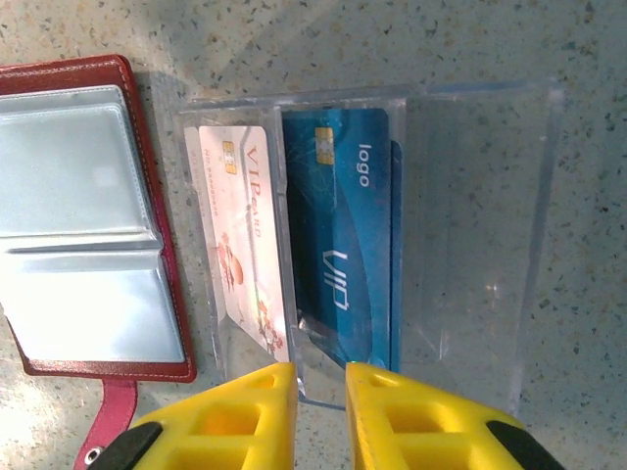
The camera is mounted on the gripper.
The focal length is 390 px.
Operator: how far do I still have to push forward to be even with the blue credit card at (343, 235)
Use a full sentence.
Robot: In the gripper's forward direction, the gap from the tips to the blue credit card at (343, 235) measures 0.039 m.
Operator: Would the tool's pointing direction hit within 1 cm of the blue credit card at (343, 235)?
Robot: Nope.
